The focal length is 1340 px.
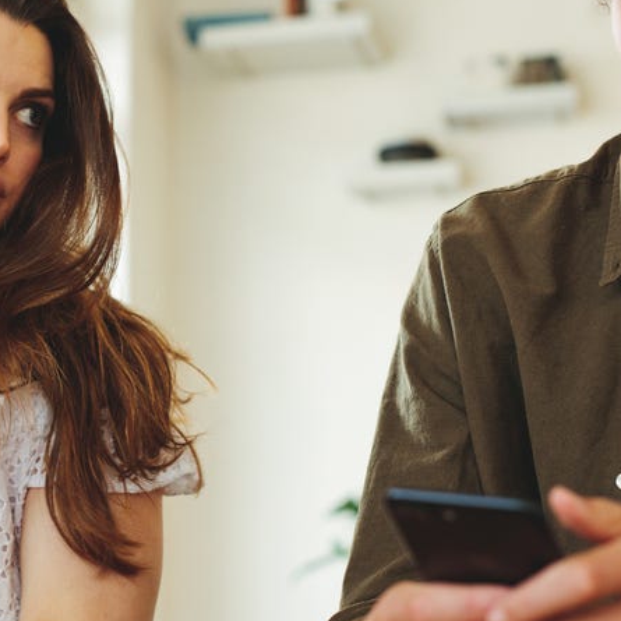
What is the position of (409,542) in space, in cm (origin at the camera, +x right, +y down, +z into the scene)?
(6, 15, 84)

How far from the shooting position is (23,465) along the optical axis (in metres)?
1.70

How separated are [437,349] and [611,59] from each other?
2764 mm

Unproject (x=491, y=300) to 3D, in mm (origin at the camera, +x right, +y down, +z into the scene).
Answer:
(201, -11, 1477)

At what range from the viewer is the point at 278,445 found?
4.12 m

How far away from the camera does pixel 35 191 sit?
6.18 feet

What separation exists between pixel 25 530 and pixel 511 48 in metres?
2.82

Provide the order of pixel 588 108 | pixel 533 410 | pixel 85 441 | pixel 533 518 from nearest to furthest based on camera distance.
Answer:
1. pixel 533 518
2. pixel 533 410
3. pixel 85 441
4. pixel 588 108

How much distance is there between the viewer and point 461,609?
33.1 inches

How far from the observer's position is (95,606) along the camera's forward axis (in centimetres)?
158

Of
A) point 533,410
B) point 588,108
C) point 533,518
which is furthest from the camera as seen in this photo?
point 588,108

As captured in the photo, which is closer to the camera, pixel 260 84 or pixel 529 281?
pixel 529 281

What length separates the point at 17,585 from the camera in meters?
1.66

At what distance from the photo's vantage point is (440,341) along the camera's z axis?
57.5 inches

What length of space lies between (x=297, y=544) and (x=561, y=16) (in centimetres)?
180

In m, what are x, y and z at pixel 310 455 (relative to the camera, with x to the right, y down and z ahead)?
(0.00, 0.44, 4.09)

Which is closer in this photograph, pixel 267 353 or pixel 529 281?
pixel 529 281

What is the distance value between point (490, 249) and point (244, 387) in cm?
271

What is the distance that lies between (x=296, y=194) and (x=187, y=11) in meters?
0.76

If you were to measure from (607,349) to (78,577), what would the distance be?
67 cm

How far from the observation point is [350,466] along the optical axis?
4055mm

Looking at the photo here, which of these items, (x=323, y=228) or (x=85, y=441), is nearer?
(x=85, y=441)

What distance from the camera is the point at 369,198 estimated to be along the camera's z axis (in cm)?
414
